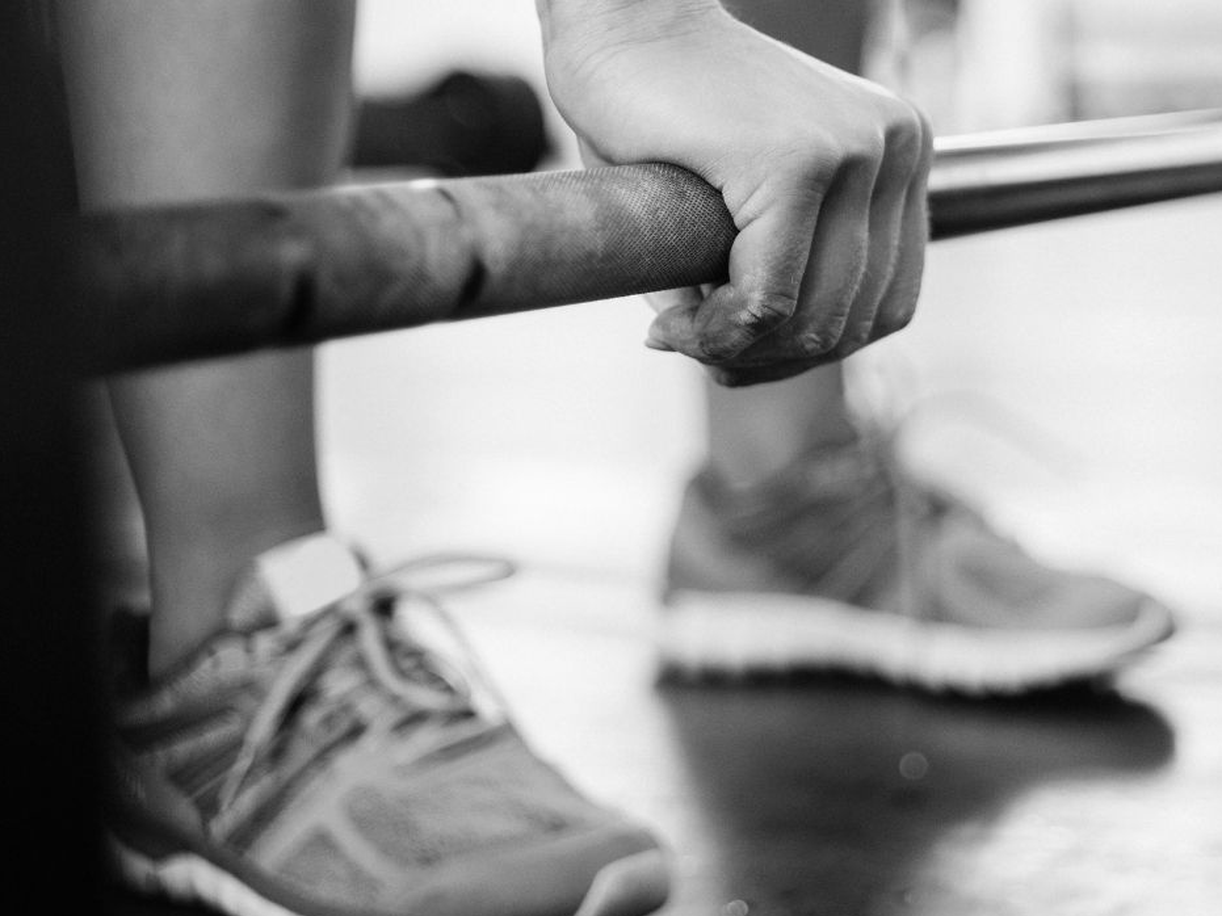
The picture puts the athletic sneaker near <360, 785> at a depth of 1.34 meters.
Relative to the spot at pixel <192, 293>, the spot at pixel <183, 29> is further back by 0.38 meters.
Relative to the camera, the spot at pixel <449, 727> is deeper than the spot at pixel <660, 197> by 0.29 meters.
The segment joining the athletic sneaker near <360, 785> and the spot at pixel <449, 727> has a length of 0.05 meters.
